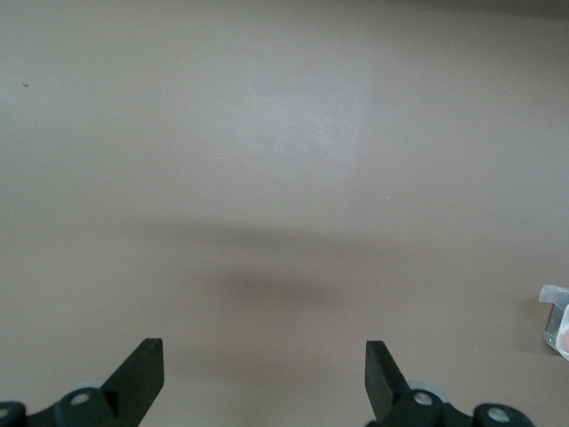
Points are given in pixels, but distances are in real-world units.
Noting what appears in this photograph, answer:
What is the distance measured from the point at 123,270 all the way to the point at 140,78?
0.976ft

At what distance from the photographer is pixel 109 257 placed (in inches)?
21.45

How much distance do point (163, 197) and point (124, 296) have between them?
175 mm

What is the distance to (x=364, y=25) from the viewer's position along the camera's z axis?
50.0cm

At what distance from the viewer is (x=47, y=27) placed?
1.627 feet

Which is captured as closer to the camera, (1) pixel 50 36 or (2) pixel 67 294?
(1) pixel 50 36

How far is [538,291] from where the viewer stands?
1.849 ft

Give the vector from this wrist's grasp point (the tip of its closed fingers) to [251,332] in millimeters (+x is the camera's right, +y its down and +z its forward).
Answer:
(-49, 127, 402)

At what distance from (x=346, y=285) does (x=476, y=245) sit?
21.8 centimetres

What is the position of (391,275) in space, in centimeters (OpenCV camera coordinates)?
(16.8, 9.4, 55.5)

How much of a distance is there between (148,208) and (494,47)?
577mm

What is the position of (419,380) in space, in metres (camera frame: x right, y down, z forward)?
(0.224, 0.277, 0.582)

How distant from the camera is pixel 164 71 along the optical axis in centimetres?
50.6

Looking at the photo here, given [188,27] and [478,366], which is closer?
[188,27]

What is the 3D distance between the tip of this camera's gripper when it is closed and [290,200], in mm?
382

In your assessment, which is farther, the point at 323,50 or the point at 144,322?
the point at 144,322

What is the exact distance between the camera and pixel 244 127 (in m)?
0.519

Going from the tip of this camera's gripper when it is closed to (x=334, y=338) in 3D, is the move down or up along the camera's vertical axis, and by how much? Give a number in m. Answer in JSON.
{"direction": "down", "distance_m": 0.138}

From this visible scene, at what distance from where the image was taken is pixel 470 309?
1.855 ft

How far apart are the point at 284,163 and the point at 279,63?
0.478 ft

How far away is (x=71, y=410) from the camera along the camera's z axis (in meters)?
0.099

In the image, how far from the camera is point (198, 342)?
0.567m

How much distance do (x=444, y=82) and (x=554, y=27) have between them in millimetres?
175

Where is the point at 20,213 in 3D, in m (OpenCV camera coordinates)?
(-0.418, -0.005, 0.534)

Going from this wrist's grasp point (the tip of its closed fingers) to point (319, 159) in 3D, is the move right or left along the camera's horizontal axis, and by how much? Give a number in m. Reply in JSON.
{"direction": "right", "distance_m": 0.060}
